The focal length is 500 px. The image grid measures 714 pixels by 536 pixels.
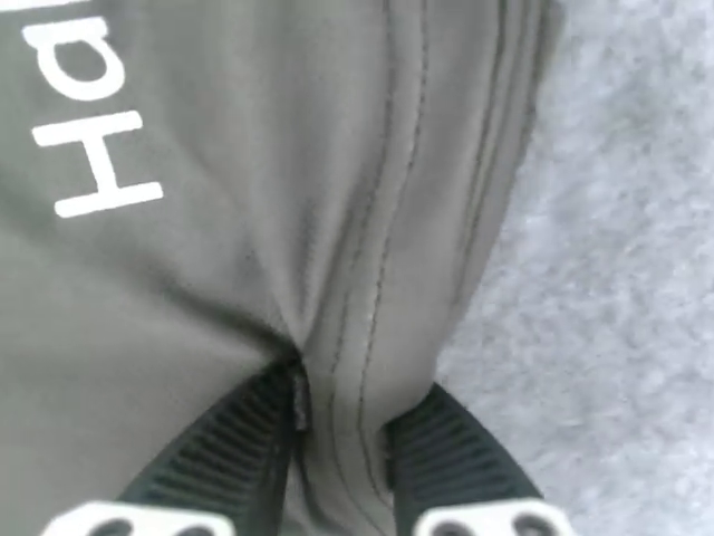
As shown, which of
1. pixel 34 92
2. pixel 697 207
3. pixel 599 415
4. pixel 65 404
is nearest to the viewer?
pixel 34 92

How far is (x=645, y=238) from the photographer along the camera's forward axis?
13.2 cm

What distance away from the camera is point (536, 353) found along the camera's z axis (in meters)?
0.139

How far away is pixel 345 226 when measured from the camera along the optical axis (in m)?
0.109

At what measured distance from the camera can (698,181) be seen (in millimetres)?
129

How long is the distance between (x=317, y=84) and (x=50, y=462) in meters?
0.103

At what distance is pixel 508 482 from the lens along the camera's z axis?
0.083 meters

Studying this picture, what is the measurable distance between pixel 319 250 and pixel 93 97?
5.2 cm

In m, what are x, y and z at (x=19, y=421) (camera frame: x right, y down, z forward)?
(-0.077, 0.034, 0.110)

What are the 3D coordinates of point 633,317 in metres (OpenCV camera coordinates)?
(0.074, 0.014, 0.141)

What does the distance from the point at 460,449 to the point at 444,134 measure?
63 mm

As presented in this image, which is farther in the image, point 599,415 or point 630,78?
point 599,415

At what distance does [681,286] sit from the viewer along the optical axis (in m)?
0.140

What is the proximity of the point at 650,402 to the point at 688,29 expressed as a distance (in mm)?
104

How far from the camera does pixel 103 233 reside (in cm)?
10.1

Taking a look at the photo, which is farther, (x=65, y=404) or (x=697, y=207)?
(x=697, y=207)

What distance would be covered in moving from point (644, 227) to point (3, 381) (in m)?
0.155

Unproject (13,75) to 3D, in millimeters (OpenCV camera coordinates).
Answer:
(-63, -35, 89)

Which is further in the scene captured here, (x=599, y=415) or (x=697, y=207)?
(x=599, y=415)

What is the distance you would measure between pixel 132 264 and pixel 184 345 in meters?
0.021

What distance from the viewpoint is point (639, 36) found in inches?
4.42

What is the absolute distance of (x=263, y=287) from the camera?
112 mm

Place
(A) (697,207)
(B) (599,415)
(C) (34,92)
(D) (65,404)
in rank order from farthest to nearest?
(B) (599,415) > (A) (697,207) > (D) (65,404) > (C) (34,92)
